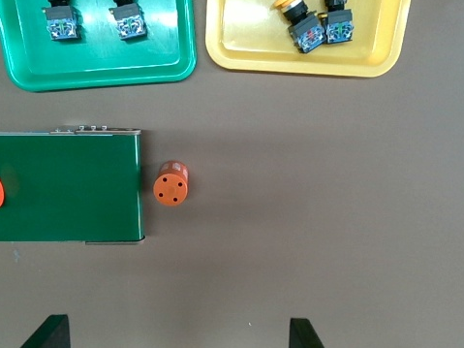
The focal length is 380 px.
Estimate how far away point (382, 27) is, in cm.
51.1
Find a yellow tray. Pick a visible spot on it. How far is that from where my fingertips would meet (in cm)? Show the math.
Where the fingertips would meet: pixel (183, 327), depth ≈ 16.4 cm
Yellow tray: pixel (247, 36), depth ≈ 51.6 cm
Ahead = object depth - fingertip depth = 51.6 - 16.4 = 35.2 cm
Right of the fingertips ≈ 6.6 cm
Down from the fingertips ≈ -27.3 cm
Total distance = √(ahead² + right² + down²) = √(35.2² + 6.6² + (-27.3)²) = 45.0 cm
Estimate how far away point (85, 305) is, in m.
0.64
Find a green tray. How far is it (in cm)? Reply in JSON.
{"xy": [41, 63], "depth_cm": 51.6}
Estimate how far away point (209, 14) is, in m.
0.49
